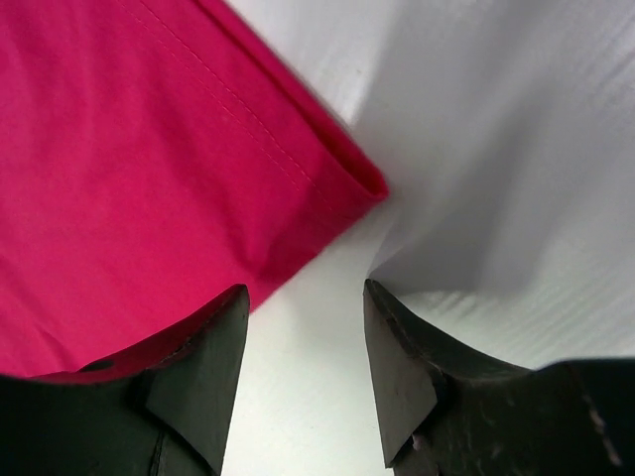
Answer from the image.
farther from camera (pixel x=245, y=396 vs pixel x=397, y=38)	Pixel x=245, y=396.
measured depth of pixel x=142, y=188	17.7 cm.
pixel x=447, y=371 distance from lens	6.7 cm.
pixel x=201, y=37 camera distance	12.9 cm.
